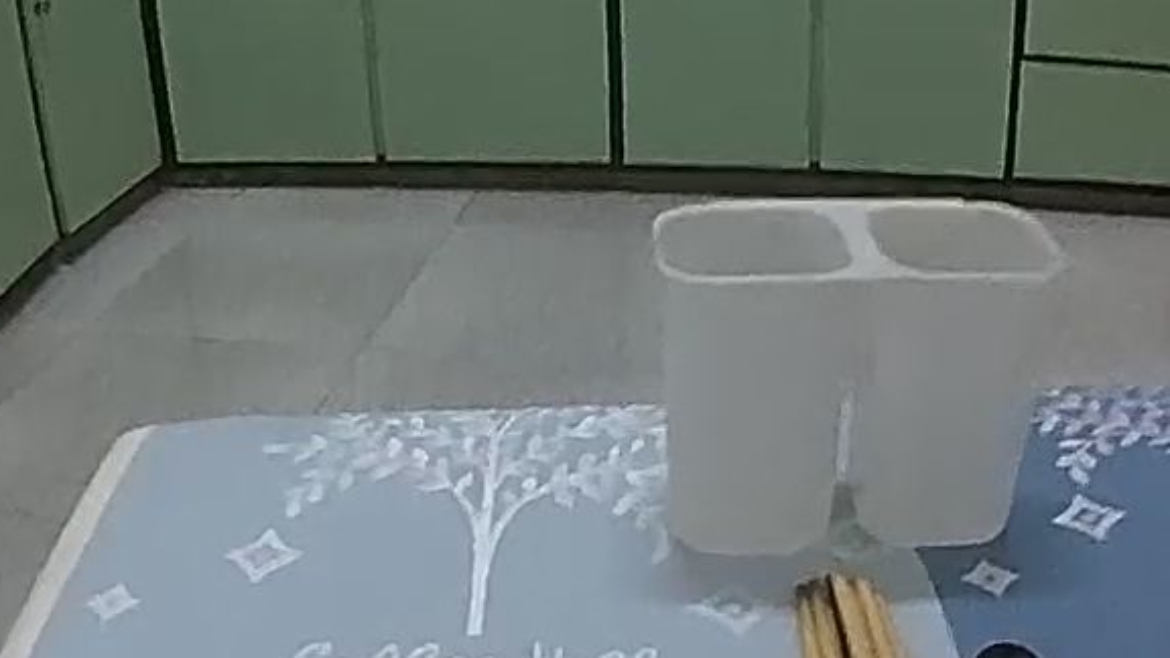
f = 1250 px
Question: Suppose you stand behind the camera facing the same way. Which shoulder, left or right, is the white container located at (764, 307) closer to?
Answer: right

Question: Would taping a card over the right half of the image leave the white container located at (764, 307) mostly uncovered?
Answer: no

